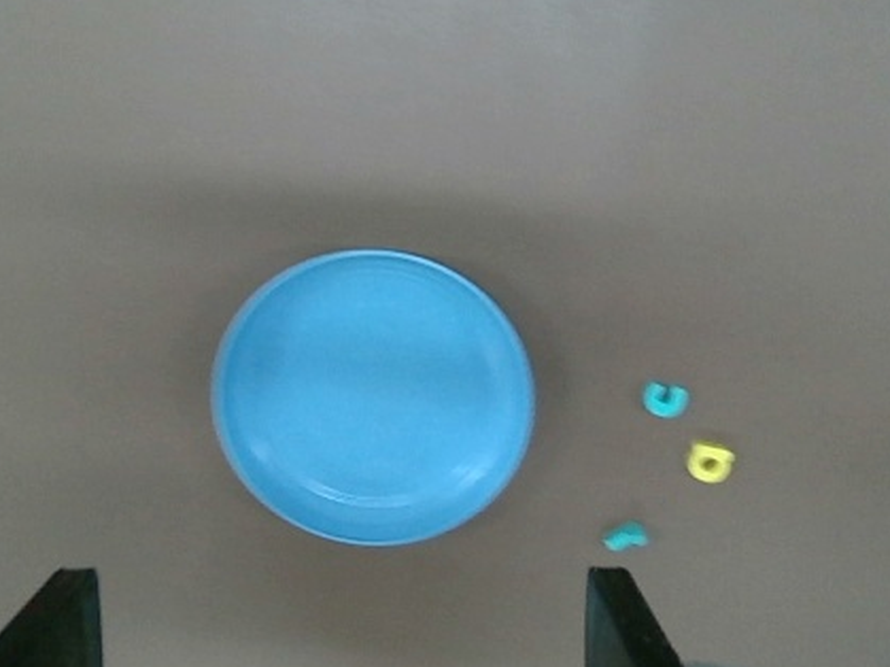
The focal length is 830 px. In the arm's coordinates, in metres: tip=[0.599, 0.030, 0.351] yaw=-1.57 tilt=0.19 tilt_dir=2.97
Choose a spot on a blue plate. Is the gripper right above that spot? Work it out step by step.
Blue plate: pixel (370, 381)
Where the gripper would land: (398, 218)
Error right in the picture: about -0.020 m
Error up in the picture: about -0.106 m
Picture right, in the arm's axes = (cos(yaw), sin(yaw)) = (cos(-1.57), sin(-1.57)) = (0.001, -1.000)
Picture up, in the arm's axes = (-sin(yaw), cos(yaw)) = (1.000, 0.001)
Move = error right * picture right + error up * picture up = -0.020 * (0.001, -1.000) + (-0.106) * (1.000, 0.001) = (-0.106, 0.020) m
New position = tip + move = (0.599, 0.030) + (-0.106, 0.020) = (0.493, 0.050) m
Length of the move = sqrt((-0.106)^2 + 0.020^2) = 0.108 m
Lined up (within 0.02 m)? 0.108 >= 0.02, so no
